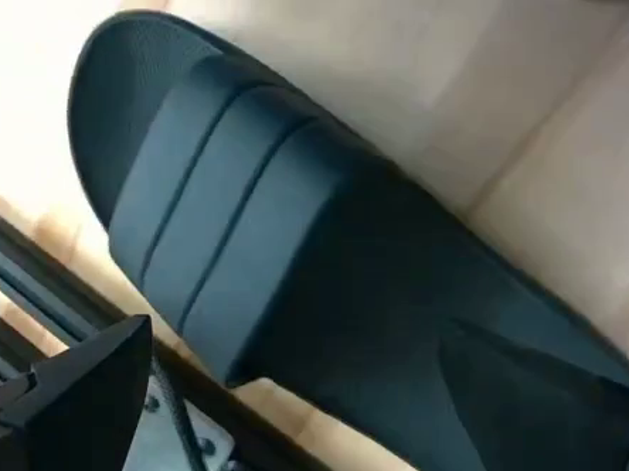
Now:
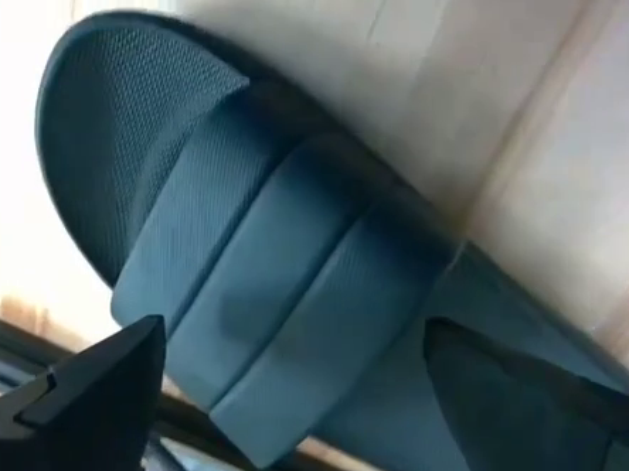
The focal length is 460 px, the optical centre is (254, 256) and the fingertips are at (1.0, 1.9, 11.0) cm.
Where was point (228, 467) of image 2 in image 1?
[202, 415]
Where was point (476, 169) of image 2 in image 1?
[484, 179]
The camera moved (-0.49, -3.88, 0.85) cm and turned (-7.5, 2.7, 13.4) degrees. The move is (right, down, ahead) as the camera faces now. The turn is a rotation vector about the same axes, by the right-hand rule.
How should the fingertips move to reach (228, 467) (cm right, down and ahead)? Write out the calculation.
Match in image 1: (202, 415)
Lens distortion: small
Corrected for the turn = (202, 415) rotated by (7.5, -2.7, -13.4) degrees = (213, 361)
Disparity in y = 361 - 467 = -106 px
Pixels from centre = 361 - 256 = 105 px
Depth = (focal length × move down - pixels from centre × move ahead) / disparity = (460 × (-3.88) - 105 × 0.85) / (-106) = (-1784.8 - 89.25) / (-106) = -1874.05 / (-106) = 17.7 cm
Right of the camera = (x - centre x) × depth / focal length = (228 - 254) × 17.7 / 460 = -1.0 cm
Down from the camera = (y - centre y) × depth / focal length = (467 - 256) × 17.7 / 460 = 8.1 cm
Offset = (right, down, depth) - fingertips = (-1.0, 8.1, 17.7) - (1.0, 1.9, 11.0) = (-2.0, 6.2, 6.7) cm
Is that point where the fingertips would close? no
